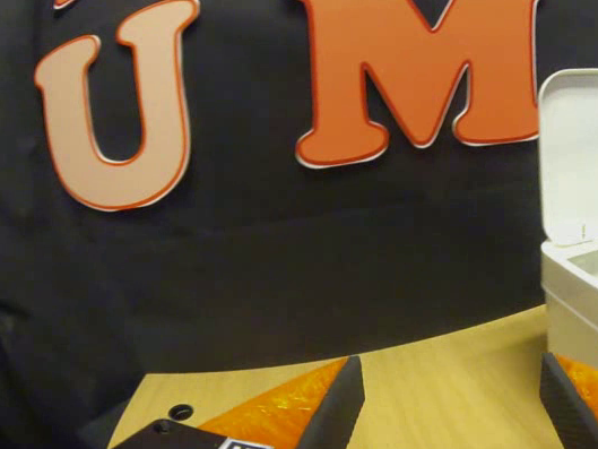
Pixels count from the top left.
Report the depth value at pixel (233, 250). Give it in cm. about 49.6cm
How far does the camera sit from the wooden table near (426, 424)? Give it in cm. about 41.2cm
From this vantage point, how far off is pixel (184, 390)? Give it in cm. about 61.1cm
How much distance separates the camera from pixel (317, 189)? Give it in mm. about 457mm
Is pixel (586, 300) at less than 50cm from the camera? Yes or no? yes
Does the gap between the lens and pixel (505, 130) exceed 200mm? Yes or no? yes
